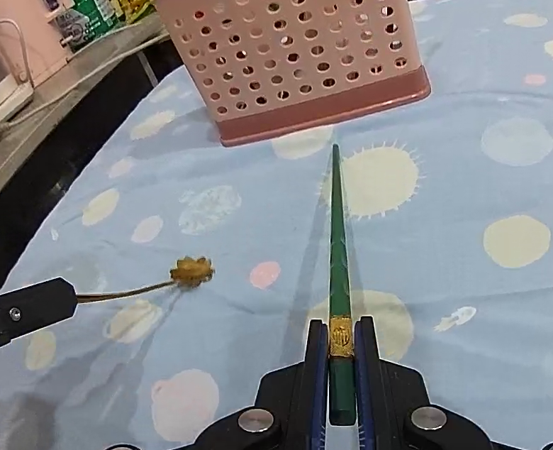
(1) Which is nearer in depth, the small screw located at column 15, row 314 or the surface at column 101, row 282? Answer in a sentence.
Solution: Weighing the small screw located at column 15, row 314 against the surface at column 101, row 282 for camera distance, the nearer is the small screw located at column 15, row 314.
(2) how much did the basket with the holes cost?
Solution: there's no way to tell its price from this photo.
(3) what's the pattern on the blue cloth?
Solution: pale spots and blobs
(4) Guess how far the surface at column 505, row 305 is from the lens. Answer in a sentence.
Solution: Along the camera's viewing axis, the surface at column 505, row 305 is 17.8 cm out.
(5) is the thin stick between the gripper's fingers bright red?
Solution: no, it's dark green with a gold band.
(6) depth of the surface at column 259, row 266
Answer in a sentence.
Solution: Along the camera's viewing axis, the surface at column 259, row 266 is 26.0 cm out.
